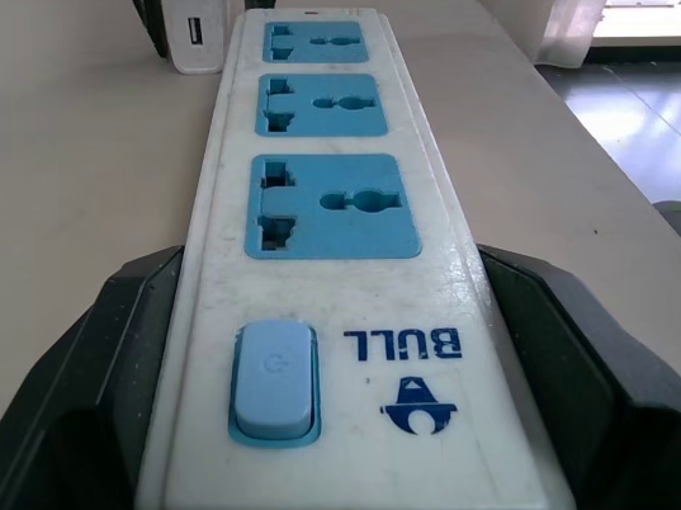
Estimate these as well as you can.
Passing an item from the spot of the power strip to the spot of the white charger, which image direction does it move: left or right?
=> left
Cutting away the image from the top down, is the power strip gone before the white charger?
=> no
Of the power strip and the white charger, how many sit further right in the photo than the white charger: none or one?
=> one
A list sorted from nearest to farthest from the camera puts the power strip before the white charger. Is that order correct or wrong?
=> correct
Should the robot plan a narrower path for the blue switch than for the white charger?
=> yes
